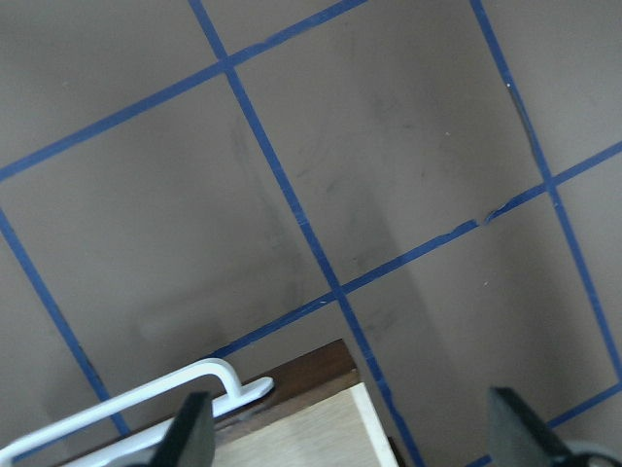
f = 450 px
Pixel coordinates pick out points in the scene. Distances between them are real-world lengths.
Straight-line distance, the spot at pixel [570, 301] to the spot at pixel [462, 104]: 24 cm.
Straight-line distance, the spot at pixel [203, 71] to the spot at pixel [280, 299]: 22 cm.
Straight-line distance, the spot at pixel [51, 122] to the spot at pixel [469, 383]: 48 cm.
